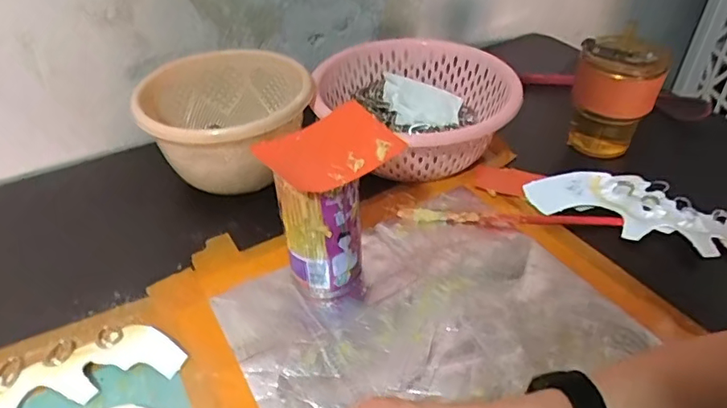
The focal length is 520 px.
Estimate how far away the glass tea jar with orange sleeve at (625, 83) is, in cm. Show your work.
Endpoints: (632, 24), (603, 158)
True size ~ 15.4 cm
Size in pixels = sqrt((632 - 603)**2 + (158 - 24)**2) = 137 px
Distance = focal length * true size / size in pixels = 520 * 15.4 / 137 = 58.5 cm
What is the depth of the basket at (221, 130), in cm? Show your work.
Endpoints: (130, 101), (312, 101)
True size ~ 19.6 cm
Size in pixels = 312 - 130 = 182 px
Distance = focal length * true size / size in pixels = 520 * 19.6 / 182 = 56.0 cm
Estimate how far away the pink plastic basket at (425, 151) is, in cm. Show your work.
Endpoints: (310, 104), (522, 104)
True size ~ 24.3 cm
Size in pixels = 522 - 310 = 212 px
Distance = focal length * true size / size in pixels = 520 * 24.3 / 212 = 59.6 cm
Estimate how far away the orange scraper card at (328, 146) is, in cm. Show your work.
Endpoints: (252, 150), (406, 144)
True size ~ 11.9 cm
Size in pixels = sqrt((406 - 252)**2 + (150 - 144)**2) = 154 px
Distance = focal length * true size / size in pixels = 520 * 11.9 / 154 = 40.2 cm
